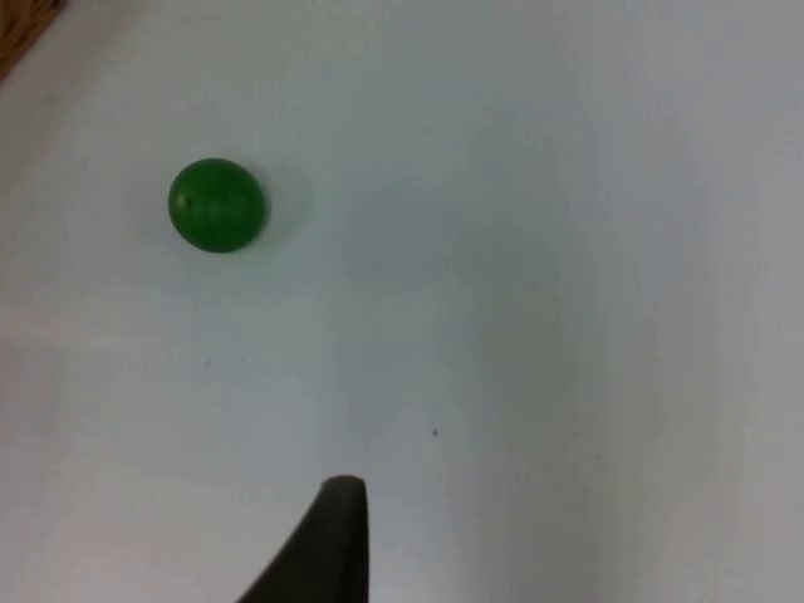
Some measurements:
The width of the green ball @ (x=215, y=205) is 4.3 cm.
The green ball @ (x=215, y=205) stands 3.8 cm high.
